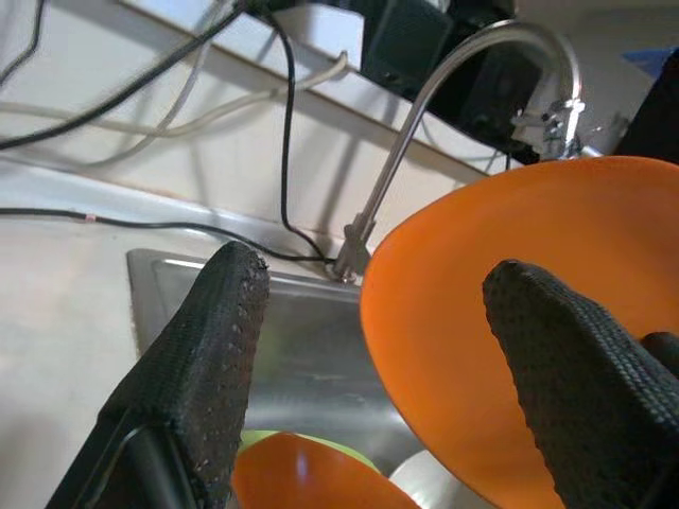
Query: In terms of distance to the camera, which is greater: the chrome faucet at pixel column 416, row 113 or the spot at column 39, row 285?
Result: chrome faucet at pixel column 416, row 113
Query: Give me the direct distance from the chrome faucet at pixel column 416, row 113 to the spot at column 314, row 280. (in m) Roughly is fine. Just the number.
Result: 0.22
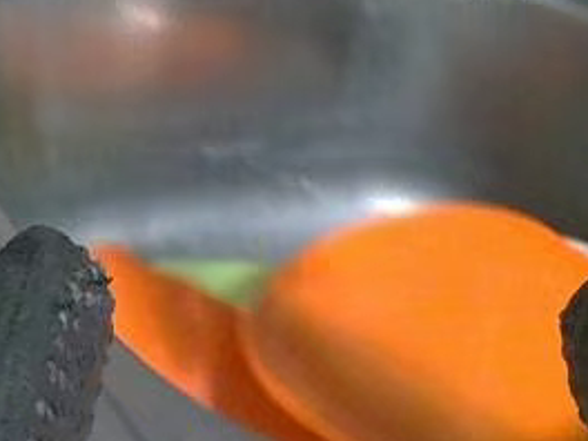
Query: In terms of distance to the camera, which is greater: the spot at column 139, row 197 or the spot at column 430, row 101?
Result: spot at column 430, row 101
Query: Give me the direct distance from the spot at column 419, row 181 to the spot at column 386, row 114. (in m) Roughly is fine. Just the number.
Result: 0.05
